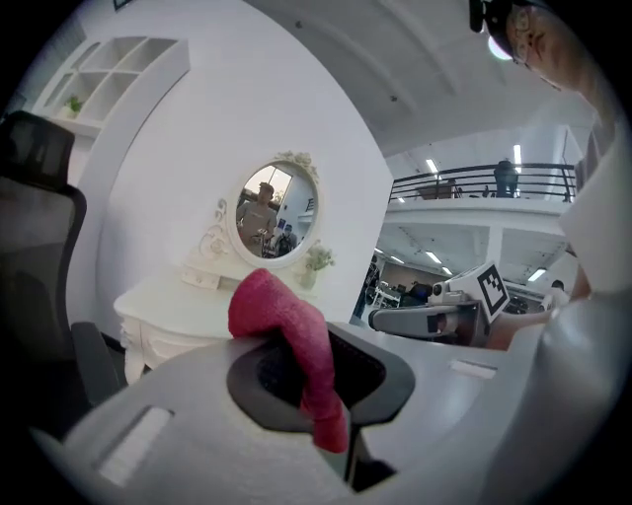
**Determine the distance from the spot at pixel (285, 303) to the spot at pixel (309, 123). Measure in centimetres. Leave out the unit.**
123.7

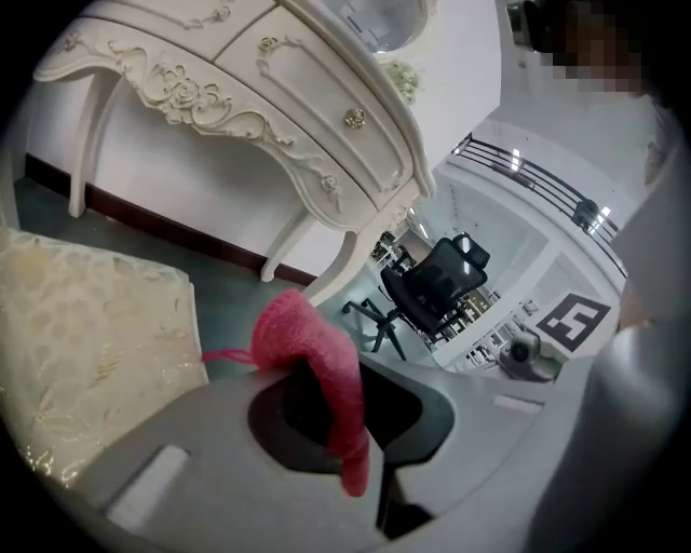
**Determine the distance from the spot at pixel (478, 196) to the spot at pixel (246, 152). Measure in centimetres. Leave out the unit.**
364.7

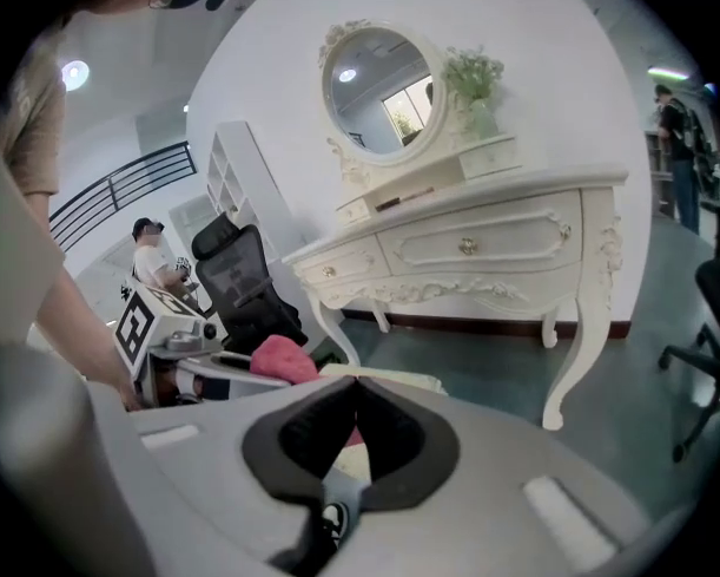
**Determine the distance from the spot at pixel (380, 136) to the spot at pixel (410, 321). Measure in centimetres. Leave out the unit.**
104.5

